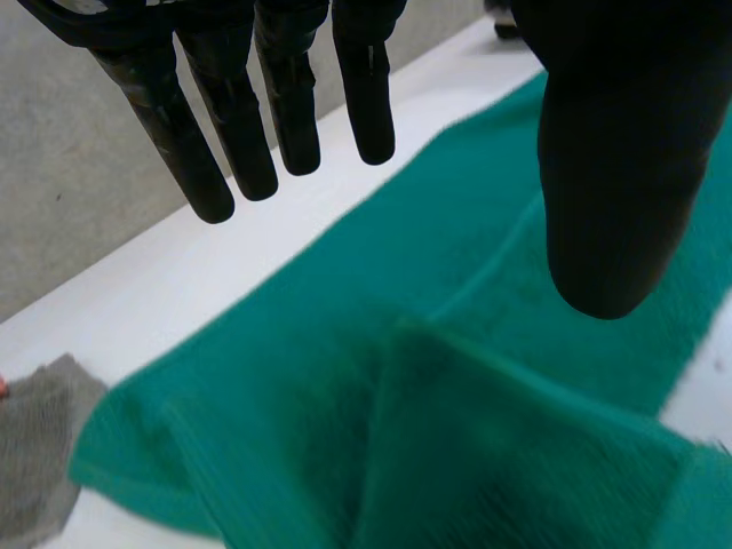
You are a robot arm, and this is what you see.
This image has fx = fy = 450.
Can you tell if the spot at (241, 236) is closer to the camera than the spot at (101, 429)? Return JSON.
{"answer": false}
Tell me: the spot at (320, 37) or the spot at (283, 237), which is nearer the camera? Return JSON.
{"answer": "spot at (283, 237)"}
Can you tell how far the spot at (84, 273) is from the camera? [inches] Round it. Return JSON.
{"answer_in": 25}
Estimate the true distance between the spot at (315, 189) and the spot at (283, 237). [inches] Round it. Return JSON.
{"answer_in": 4}
Could you estimate how far the spot at (315, 189) is from the camera? [inches] Round it. Return JSON.
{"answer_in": 20}
Compute the depth of the spot at (231, 257) in camera coordinates. [inches] Round it. Return JSON.
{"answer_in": 18}
